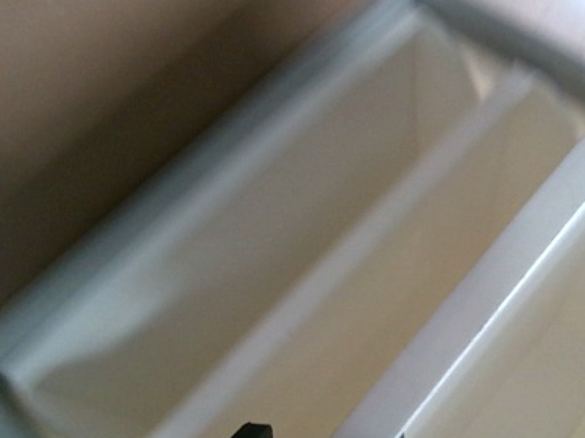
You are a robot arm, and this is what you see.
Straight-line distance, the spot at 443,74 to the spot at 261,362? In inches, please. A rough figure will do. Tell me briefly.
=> Roughly 7 inches.
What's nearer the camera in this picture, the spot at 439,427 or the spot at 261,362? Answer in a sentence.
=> The spot at 261,362 is nearer.
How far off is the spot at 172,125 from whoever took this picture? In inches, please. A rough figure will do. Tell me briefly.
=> Roughly 10 inches from the viewpoint.
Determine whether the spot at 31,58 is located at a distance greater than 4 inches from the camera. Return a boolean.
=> true
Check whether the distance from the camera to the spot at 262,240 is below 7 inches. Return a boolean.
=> false
